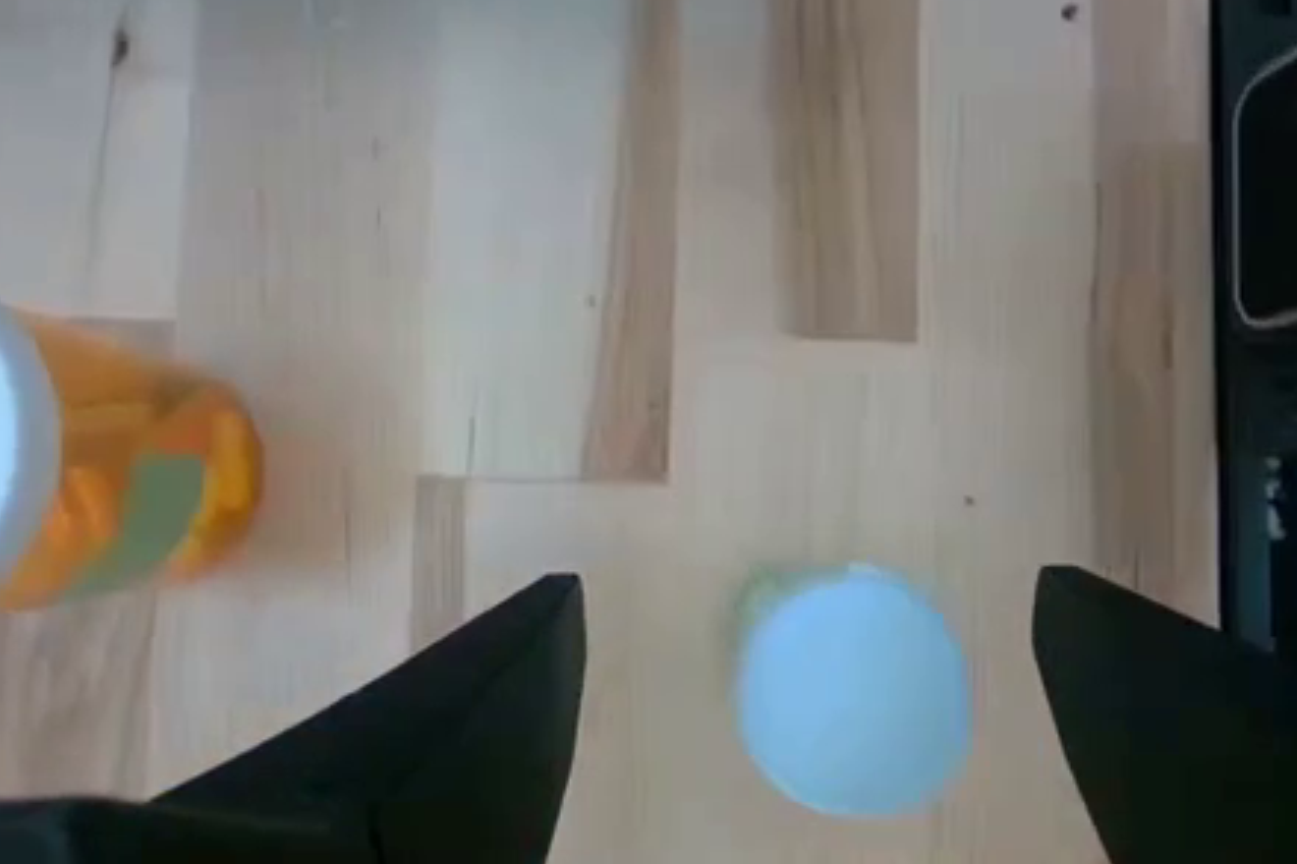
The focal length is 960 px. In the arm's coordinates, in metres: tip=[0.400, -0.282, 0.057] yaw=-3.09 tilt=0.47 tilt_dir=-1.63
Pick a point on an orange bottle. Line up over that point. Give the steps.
Orange bottle: at (89, 482)
Where the gripper would land: (804, 613)
Error right in the picture ~ -0.084 m
Error up in the picture ~ 0.015 m
Picture right, in the arm's axes = (cos(yaw), sin(yaw)) = (cos(-3.09), sin(-3.09)) = (-0.999, -0.052)
Picture up, in the arm's axes = (-sin(yaw), cos(yaw)) = (0.052, -0.999)
Move = error right * picture right + error up * picture up = -0.084 * (-0.999, -0.052) + 0.015 * (0.052, -0.999) = (0.085, -0.011) m
Goal = tip + move = (0.400, -0.282) + (0.085, -0.011) = (0.485, -0.293) m
Distance to move = sqrt(0.085**2 + (-0.011)**2) = 0.086 m
Already lined up (within 0.02 m)? 0.086 >= 0.02, so no
